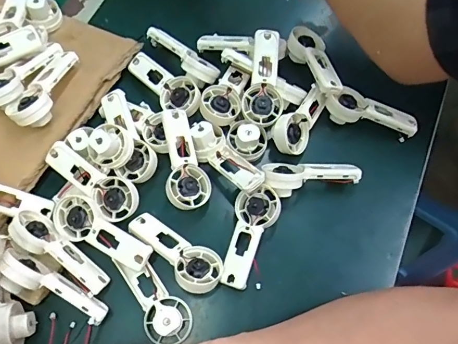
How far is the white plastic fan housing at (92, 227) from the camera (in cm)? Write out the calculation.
Edges: (55, 202), (147, 261)
Actual span ~ 9.5 cm
Span in pixels = sqrt((147 - 55)**2 + (261 - 202)**2) = 109 px
Focal length ~ 390 px
Distance = focal length * actual span / span in pixels = 390 * 9.5 / 109 = 34.0 cm
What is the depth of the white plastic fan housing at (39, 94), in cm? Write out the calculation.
Edges: (78, 58), (15, 123)
Actual span ~ 8.8 cm
Span in pixels = sqrt((78 - 15)**2 + (123 - 58)**2) = 91 px
Distance = focal length * actual span / span in pixels = 390 * 8.8 / 91 = 37.7 cm
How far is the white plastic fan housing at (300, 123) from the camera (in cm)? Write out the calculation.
Edges: (324, 96), (275, 146)
Actual span ~ 6.9 cm
Span in pixels = sqrt((324 - 275)**2 + (146 - 96)**2) = 70 px
Distance = focal length * actual span / span in pixels = 390 * 6.9 / 70 = 38.4 cm
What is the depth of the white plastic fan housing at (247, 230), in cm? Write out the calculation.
Edges: (265, 184), (231, 287)
Actual span ~ 9.7 cm
Span in pixels = sqrt((265 - 231)**2 + (287 - 184)**2) = 108 px
Distance = focal length * actual span / span in pixels = 390 * 9.7 / 108 = 35.0 cm
